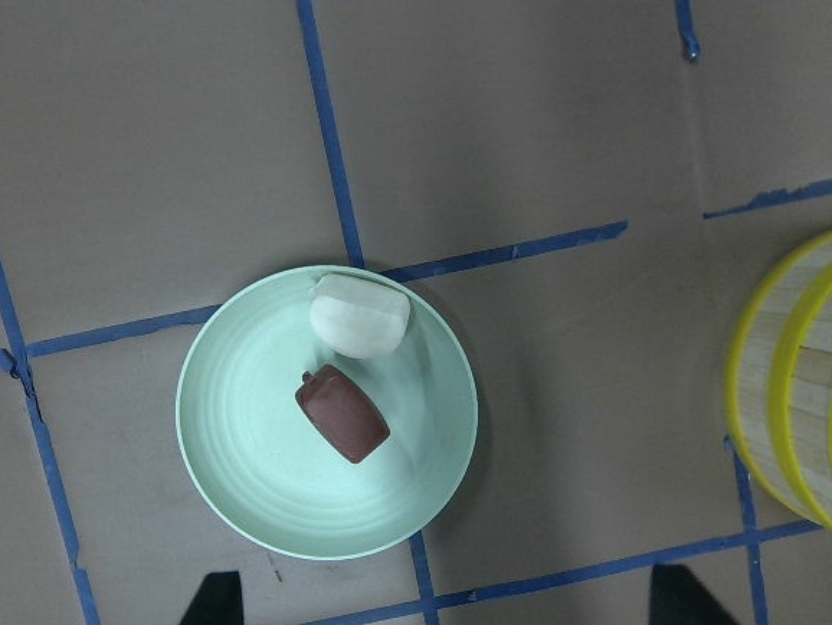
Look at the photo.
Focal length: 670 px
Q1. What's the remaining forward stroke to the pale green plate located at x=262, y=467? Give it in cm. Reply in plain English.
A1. The pale green plate lies ahead of the gripper tips, along the gripper axis, by 30.1 cm.

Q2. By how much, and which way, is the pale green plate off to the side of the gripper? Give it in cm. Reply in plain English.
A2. For the fingers to line up with the pale green plate, the hand should shift 10.4 cm to the left.

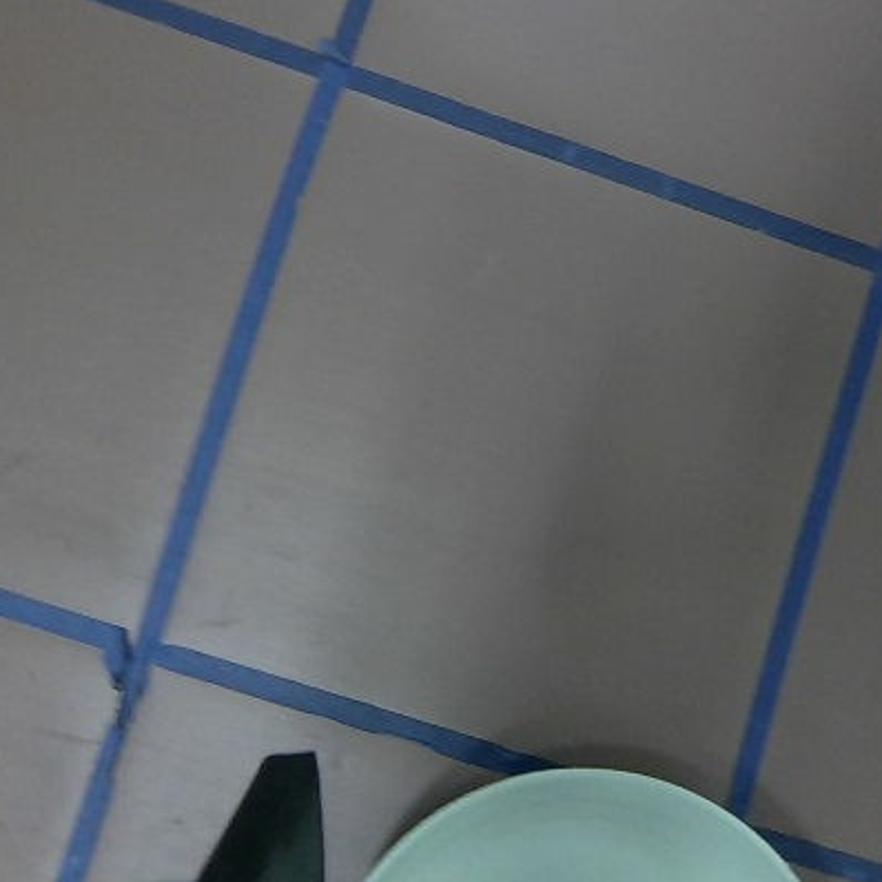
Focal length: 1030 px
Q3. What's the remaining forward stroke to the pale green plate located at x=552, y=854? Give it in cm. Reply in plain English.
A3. The pale green plate lies ahead of the gripper tips, along the gripper axis, by 22.4 cm.

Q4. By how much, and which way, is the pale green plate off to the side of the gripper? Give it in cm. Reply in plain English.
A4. For the fingers to line up with the pale green plate, the hand should shift 1.2 cm to the left.

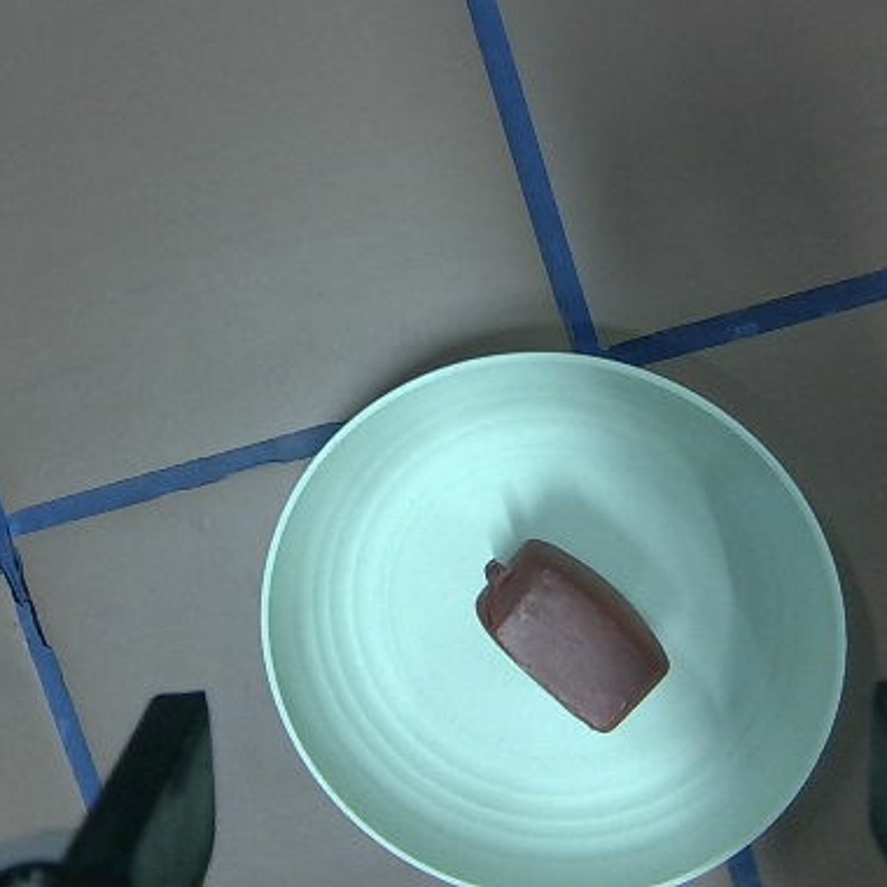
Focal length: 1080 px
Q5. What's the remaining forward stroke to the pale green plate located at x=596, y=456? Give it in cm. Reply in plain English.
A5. The pale green plate lies ahead of the gripper tips, along the gripper axis, by 22.0 cm.

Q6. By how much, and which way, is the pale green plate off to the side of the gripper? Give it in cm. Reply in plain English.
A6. For the fingers to line up with the pale green plate, the hand should shift 3.7 cm to the right.

